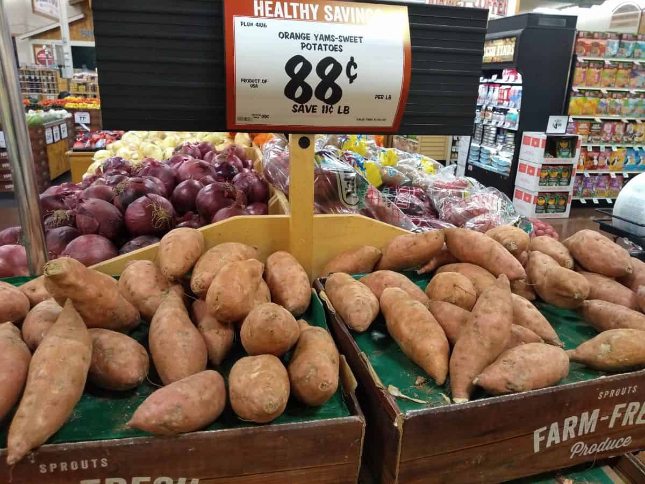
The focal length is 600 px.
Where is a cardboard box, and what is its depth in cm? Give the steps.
Pixel: (547, 146)
Edges: (520, 146), (579, 149)
Size in the image = √((579 − 520)² + (149 − 146)²) = 59 px
Physical size ≈ 33.4 cm
Depth = focal length × physical size / size in the image = 600 × 33.4 / 59 = 339.7 cm
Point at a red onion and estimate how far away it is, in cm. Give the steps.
Pixel: (90, 249)
Edges: (61, 253), (116, 249)
Size in the image = √((116 − 61)² + (253 − 249)²) = 55 px
Physical size ≈ 9.0 cm
Depth = focal length × physical size / size in the image = 600 × 9.0 / 55 = 98.2 cm
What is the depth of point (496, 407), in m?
0.677
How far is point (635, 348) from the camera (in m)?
0.746
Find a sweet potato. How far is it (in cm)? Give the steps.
Pixel: (51, 383)
Edges: (12, 464), (84, 267)
Size in the image = √((84 − 12)² + (464 − 267)²) = 210 px
Physical size ≈ 21.9 cm
Depth = focal length × physical size / size in the image = 600 × 21.9 / 210 = 62.6 cm
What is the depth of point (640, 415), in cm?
76.3
